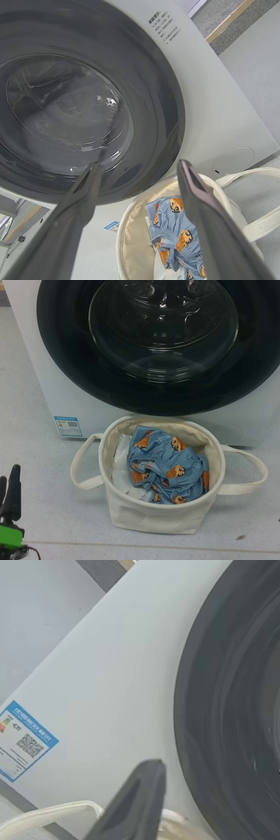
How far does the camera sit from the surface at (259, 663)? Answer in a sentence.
It's about 43.6 centimeters away.
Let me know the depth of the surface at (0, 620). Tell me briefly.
Maybe 87.9 centimeters.
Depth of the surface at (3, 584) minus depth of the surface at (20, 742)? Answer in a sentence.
That's about 35.4 centimeters.
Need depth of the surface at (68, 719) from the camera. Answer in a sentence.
I'd say 55.7 centimeters.
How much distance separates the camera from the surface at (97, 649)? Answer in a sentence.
It's 50.3 centimeters away.
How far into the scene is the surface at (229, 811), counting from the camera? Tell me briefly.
Roughly 49.3 centimeters.
